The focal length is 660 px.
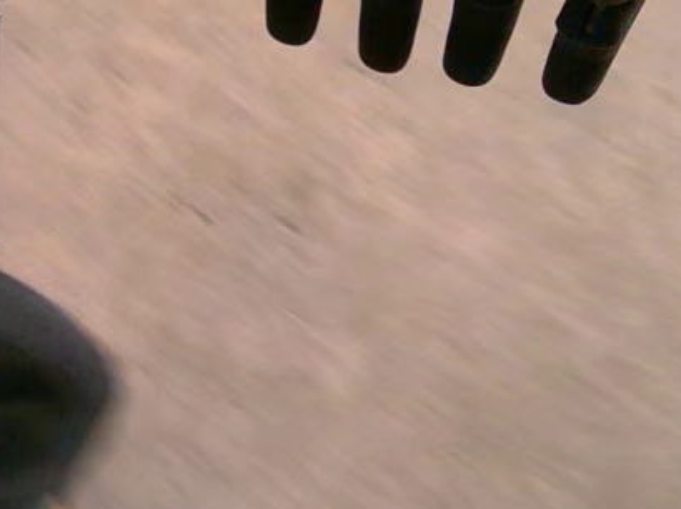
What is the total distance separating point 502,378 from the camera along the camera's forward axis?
2.079 feet

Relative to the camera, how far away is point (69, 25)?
1.691 ft

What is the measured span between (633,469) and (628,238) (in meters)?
0.23

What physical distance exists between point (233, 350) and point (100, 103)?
23.7 centimetres

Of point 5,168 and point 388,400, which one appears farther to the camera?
point 388,400

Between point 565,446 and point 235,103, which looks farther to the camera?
point 565,446

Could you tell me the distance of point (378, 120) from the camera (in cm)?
57.8

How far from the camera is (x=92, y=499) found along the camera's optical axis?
0.57 metres

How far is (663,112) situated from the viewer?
2.068 ft

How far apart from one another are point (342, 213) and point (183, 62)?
7.21 inches

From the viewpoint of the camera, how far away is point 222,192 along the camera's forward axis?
0.56 m

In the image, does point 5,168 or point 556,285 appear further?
point 556,285

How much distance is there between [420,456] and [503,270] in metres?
0.19

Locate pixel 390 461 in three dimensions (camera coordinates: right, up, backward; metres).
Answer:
(0.047, -0.198, -0.622)

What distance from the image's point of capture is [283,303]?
22.86 inches

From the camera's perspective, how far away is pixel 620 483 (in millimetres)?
676

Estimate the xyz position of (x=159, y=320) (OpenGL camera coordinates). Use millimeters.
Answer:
(-159, -57, -559)

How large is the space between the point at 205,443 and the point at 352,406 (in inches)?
5.48

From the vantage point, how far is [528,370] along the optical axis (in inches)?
25.10

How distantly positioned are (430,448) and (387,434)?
0.05 metres

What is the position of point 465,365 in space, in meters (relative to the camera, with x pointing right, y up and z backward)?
(0.115, -0.104, -0.624)
